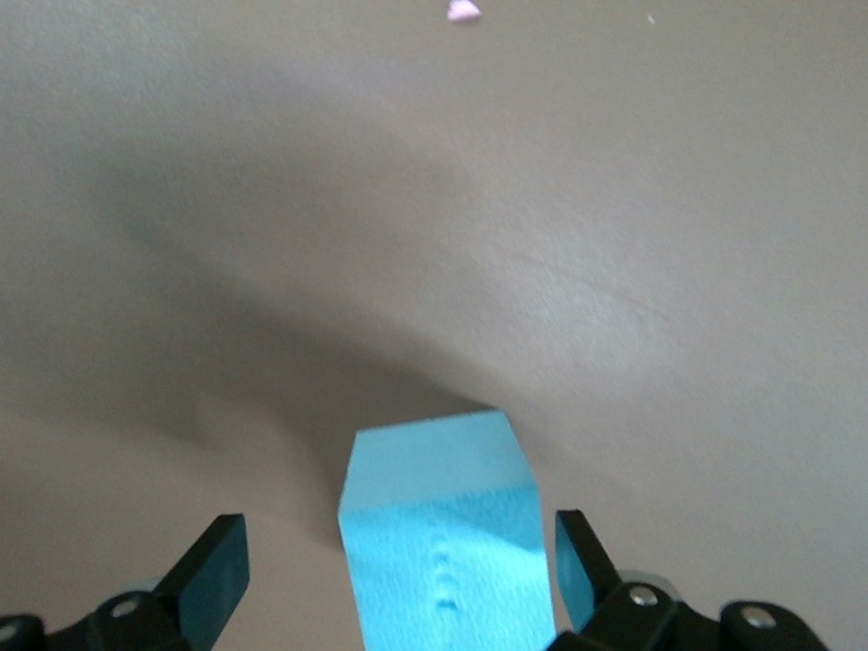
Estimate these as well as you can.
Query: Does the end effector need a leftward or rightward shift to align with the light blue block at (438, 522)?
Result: right
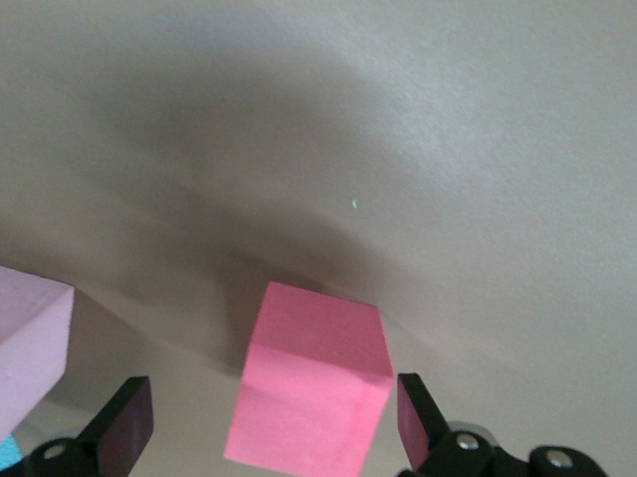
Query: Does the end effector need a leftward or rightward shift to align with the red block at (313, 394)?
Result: right
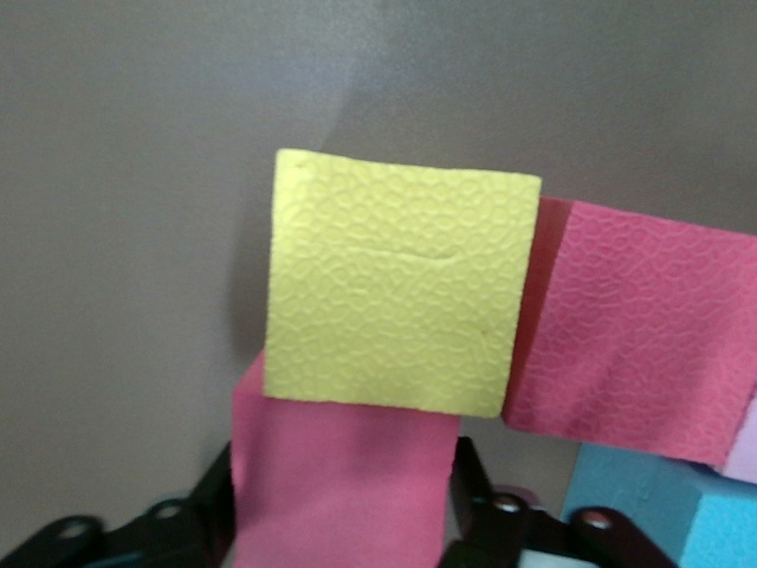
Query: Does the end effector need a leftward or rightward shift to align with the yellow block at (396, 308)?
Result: right
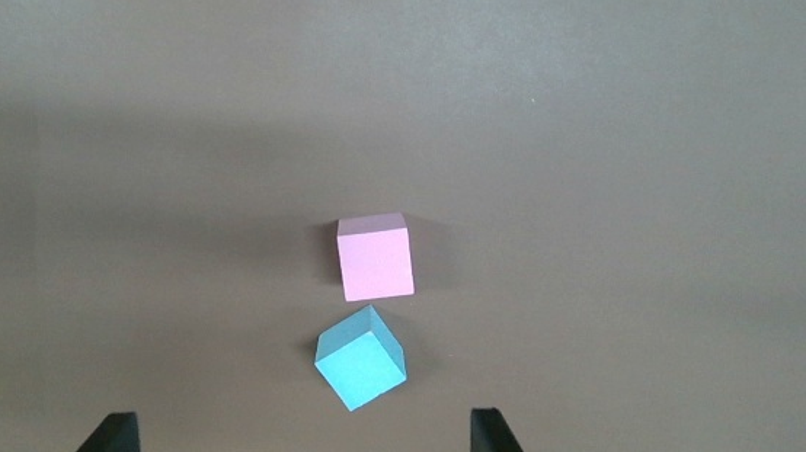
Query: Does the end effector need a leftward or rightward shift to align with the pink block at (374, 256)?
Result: right
